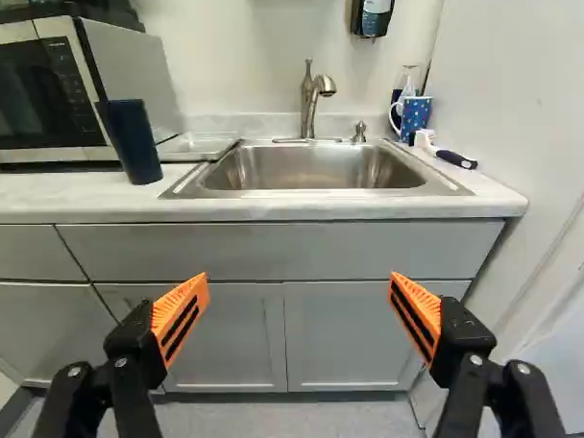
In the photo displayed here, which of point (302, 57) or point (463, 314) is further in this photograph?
point (302, 57)

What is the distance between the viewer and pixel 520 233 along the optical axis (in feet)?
1.467

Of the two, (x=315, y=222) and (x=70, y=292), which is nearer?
(x=315, y=222)

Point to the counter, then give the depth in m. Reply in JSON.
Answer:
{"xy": [364, 209], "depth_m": 0.446}

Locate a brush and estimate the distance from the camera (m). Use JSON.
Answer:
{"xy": [451, 158], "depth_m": 0.614}

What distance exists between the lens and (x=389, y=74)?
0.863m

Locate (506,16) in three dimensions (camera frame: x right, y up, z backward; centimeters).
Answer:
(46.5, 43.9, -47.9)

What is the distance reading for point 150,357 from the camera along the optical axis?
112 millimetres

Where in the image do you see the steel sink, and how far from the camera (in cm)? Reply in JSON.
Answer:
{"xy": [307, 169], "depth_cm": 87.5}

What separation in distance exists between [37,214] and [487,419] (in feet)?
3.588

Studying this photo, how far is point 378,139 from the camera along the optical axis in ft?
2.893

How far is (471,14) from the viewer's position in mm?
593

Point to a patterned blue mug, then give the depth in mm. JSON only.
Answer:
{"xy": [414, 118], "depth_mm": 778}

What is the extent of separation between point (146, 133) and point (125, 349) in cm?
52.2

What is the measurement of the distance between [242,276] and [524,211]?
23.59 inches

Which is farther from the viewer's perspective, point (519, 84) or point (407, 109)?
point (407, 109)

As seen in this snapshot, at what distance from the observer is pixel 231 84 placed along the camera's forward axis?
0.895 m

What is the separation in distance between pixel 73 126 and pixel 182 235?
40.8 cm

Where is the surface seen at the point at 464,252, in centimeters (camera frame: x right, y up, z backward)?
(37.5, -7.3, -48.5)

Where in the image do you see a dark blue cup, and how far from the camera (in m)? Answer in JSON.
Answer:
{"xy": [134, 142], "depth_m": 0.495}

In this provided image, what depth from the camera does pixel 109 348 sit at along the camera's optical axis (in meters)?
0.102

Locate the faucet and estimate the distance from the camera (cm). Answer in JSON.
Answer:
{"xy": [313, 101], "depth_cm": 76.1}

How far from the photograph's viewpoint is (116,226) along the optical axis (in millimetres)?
469
